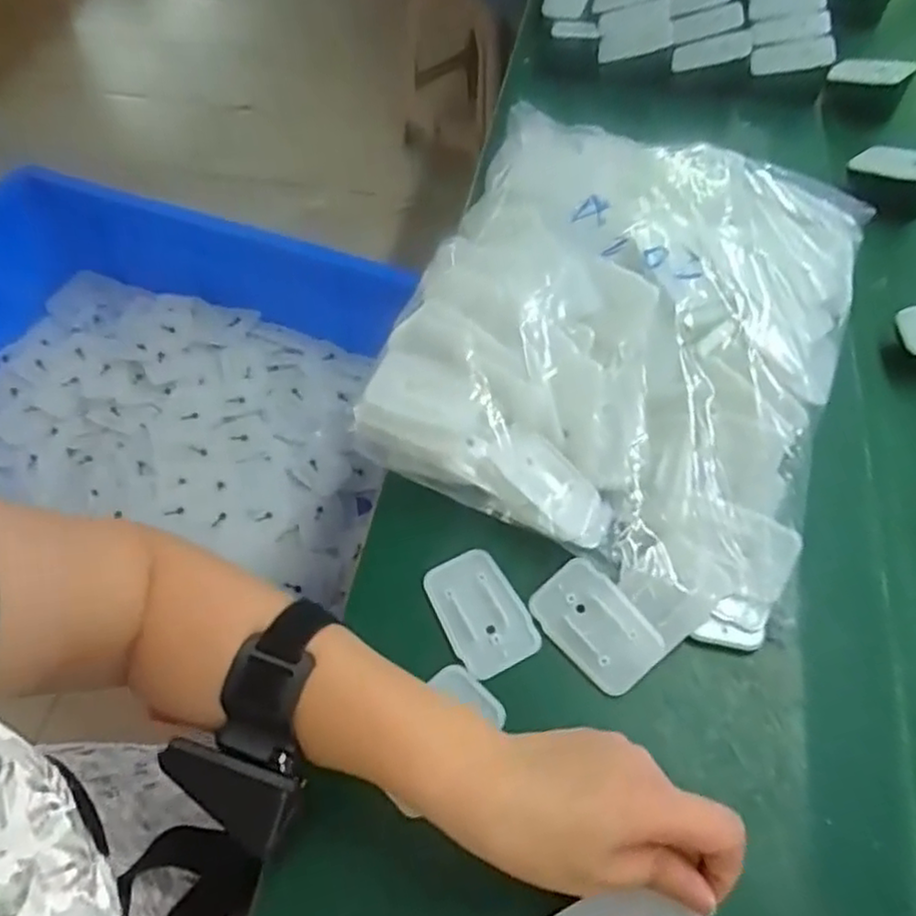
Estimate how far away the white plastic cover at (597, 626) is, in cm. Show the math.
Endpoints: (550, 578), (644, 676)
True size ≈ 7.4 cm
Apparent size = √((644 − 550)² + (676 − 578)²) = 136 px
Focal length ≈ 690 px
Distance from the camera = focal length × true size ÷ apparent size = 690 × 7.4 ÷ 136 = 37.5 cm
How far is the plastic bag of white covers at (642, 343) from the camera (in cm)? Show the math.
Endpoints: (869, 208), (658, 633)
True size ≈ 30.3 cm
Apparent size = √((869 − 658)² + (633 − 208)²) = 474 px
Distance from the camera = focal length × true size ÷ apparent size = 690 × 30.3 ÷ 474 = 44.1 cm
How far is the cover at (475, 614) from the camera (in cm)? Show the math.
Endpoints: (453, 558), (509, 669)
True size ≈ 6.9 cm
Apparent size = √((509 − 453)² + (669 − 558)²) = 124 px
Distance from the camera = focal length × true size ÷ apparent size = 690 × 6.9 ÷ 124 = 38.4 cm
